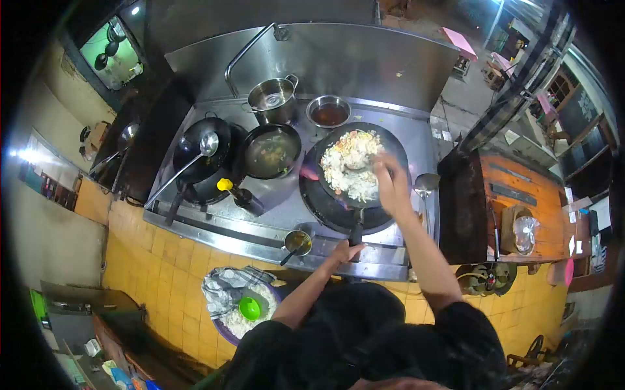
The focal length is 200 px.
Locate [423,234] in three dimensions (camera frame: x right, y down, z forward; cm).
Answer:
(20.0, 7.4, 34.3)

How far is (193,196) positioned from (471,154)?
137.7cm

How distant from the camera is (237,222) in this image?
0.823 m

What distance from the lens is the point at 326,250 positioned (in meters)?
0.776

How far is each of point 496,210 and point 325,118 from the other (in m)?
0.924

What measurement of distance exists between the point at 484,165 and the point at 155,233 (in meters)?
2.746

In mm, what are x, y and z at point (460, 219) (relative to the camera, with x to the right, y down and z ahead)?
(763, 126, 883)

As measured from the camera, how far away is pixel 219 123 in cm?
84.2

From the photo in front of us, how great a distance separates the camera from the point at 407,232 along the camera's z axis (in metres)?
0.350

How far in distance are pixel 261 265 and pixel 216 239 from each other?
0.661m

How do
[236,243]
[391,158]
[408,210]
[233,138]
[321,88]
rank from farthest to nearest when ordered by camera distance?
[321,88], [233,138], [236,243], [391,158], [408,210]

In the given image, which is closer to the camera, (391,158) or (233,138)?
(391,158)

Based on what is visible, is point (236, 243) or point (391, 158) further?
point (236, 243)

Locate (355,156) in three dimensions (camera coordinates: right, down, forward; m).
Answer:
(0.150, -0.162, 0.810)

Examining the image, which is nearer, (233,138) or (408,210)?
(408,210)

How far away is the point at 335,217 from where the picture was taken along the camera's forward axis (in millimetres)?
739

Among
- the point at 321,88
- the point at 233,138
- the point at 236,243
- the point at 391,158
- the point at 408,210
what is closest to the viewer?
the point at 408,210

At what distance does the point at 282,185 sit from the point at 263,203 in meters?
0.115

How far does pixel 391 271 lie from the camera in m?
0.680

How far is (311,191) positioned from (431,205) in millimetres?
524

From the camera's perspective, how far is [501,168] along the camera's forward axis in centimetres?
67.6

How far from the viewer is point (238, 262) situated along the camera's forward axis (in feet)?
4.608

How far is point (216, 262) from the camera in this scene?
142.3 cm
